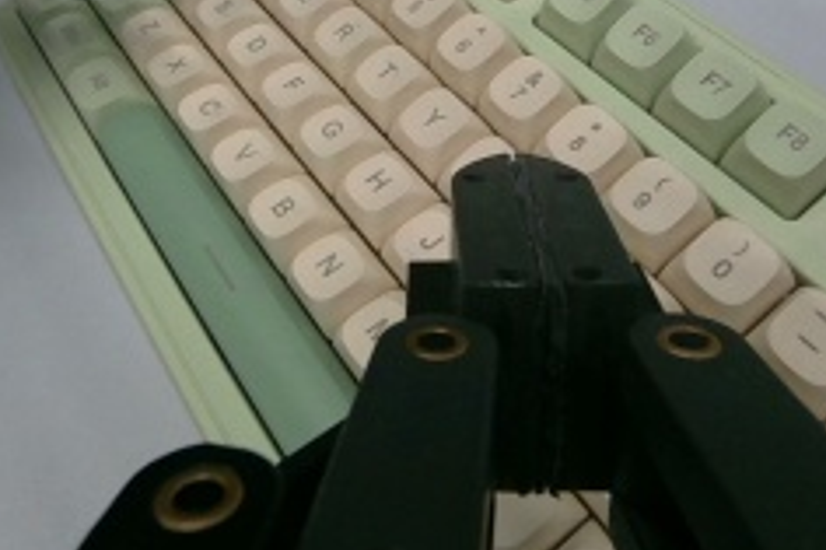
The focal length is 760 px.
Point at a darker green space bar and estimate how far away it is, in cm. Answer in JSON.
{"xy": [292, 373], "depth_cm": 14.3}
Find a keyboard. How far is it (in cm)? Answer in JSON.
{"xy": [358, 29], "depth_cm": 18.7}
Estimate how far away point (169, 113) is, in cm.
18.8
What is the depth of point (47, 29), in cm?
21.1
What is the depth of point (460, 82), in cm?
17.3
